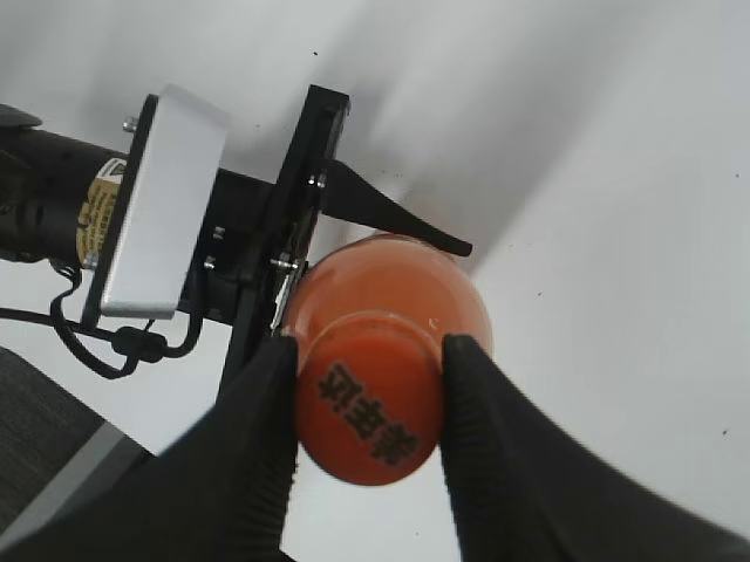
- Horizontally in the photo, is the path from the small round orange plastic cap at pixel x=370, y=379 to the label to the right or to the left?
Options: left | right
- left
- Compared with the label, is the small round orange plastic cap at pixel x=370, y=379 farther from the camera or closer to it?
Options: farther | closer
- closer
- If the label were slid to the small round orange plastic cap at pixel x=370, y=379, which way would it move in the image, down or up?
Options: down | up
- down
